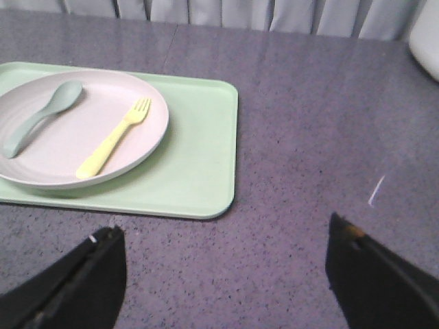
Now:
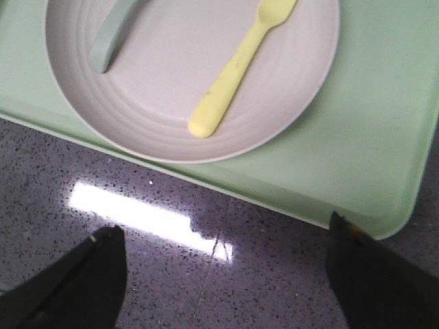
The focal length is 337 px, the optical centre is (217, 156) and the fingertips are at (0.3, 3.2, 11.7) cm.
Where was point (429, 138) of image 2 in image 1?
[233, 164]
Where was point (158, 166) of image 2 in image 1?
[54, 205]
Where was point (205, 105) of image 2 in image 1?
[88, 161]
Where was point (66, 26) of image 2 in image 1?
out of view
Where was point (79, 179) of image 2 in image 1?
out of view
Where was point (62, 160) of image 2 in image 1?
out of view
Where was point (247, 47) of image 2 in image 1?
[117, 132]
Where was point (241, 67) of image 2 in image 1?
[114, 140]
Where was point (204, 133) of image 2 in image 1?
[87, 176]
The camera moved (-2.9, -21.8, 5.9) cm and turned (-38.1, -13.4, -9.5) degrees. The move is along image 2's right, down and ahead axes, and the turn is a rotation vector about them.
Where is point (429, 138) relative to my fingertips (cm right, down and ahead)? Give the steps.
In image 1: (233, 164)
Lens distortion: small
Corrected for the turn = (233, 164) rotated by (38.1, 13.4, 9.5) degrees = (353, -90)
Shift in y = -90 − 138 = -228 px
Pixels from centre = -90 − 156 = -246 px
Depth = (focal length × move down − pixels from centre × move ahead) ÷ shift = (337 × (-21.8) − (-246) × 5.9) ÷ (-228) = (-7346.6 − (-1451.4)) ÷ (-228) = -5895.2 ÷ (-228) = 25.9 cm
Right of the camera ≈ 16.1 cm
Down from the camera ≈ -1.4 cm
Offset = (right, down, depth) − fingertips = (16.1, -1.4, 25.9) − (0.3, 3.2, 11.7) = (15.8, -4.6, 14.2) cm
Would closing now pinch that exact spot? no
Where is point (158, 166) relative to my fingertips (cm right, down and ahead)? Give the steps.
In image 1: (54, 205)
Lens distortion: small
Corrected for the turn = (54, 205) rotated by (38.1, 13.4, 9.5) degrees = (141, -56)
Shift in y = -56 − 166 = -222 px
Pixels from centre = -56 − 156 = -212 px
Depth = (focal length × move down − pixels from centre × move ahead) ÷ shift = (337 × (-21.8) − (-212) × 5.9) ÷ (-222) = (-7346.6 − (-1250.8)) ÷ (-222) = -6095.8 ÷ (-222) = 27.5 cm
Right of the camera = (x − centre x) × depth ÷ focal length = (158 − 217) × 27.5 ÷ 337 = -4.8 cm
Down from the camera = (y − centre y) × depth ÷ focal length = (166 − 156) × 27.5 ÷ 337 = 0.8 cm
Offset = (right, down, depth) − fingertips = (-4.8, 0.8, 27.5) − (0.3, 3.2, 11.7) = (-5.1, -2.4, 15.8) cm
Would closing now pinch that exact spot? no
